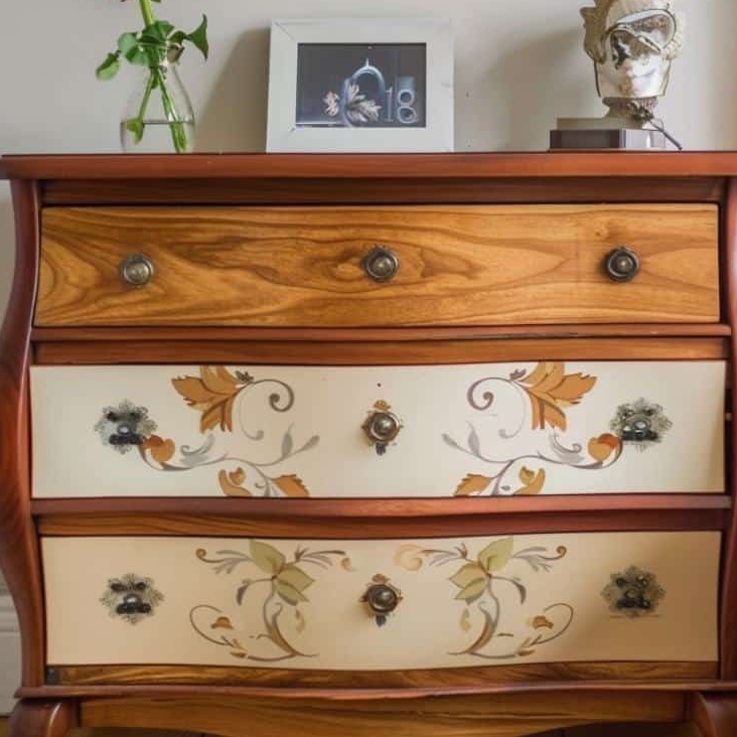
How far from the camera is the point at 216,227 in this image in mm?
1327

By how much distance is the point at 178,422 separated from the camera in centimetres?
135

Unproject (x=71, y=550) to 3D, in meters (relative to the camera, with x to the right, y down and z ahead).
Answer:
(-0.33, 0.20, 1.38)

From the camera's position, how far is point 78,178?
132 centimetres

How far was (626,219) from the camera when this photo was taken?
1.32m

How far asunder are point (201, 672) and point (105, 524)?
200 millimetres

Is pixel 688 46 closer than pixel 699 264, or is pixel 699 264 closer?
pixel 699 264

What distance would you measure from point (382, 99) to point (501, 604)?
0.75 metres

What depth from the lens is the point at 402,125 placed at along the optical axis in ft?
5.63

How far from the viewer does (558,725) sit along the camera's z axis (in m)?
1.40

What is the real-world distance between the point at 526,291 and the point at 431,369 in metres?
0.13

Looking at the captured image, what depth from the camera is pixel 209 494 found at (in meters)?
1.35

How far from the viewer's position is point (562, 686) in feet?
4.48

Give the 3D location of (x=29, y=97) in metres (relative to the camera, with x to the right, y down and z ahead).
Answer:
(-0.49, -0.39, 1.79)

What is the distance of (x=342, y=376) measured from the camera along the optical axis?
1.33 m

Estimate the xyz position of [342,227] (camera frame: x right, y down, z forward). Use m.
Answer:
(-0.03, -0.15, 1.32)

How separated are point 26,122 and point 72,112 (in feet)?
0.23

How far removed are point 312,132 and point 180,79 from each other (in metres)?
0.21

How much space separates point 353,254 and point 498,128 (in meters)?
0.54

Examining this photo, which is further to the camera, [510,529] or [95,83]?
[95,83]
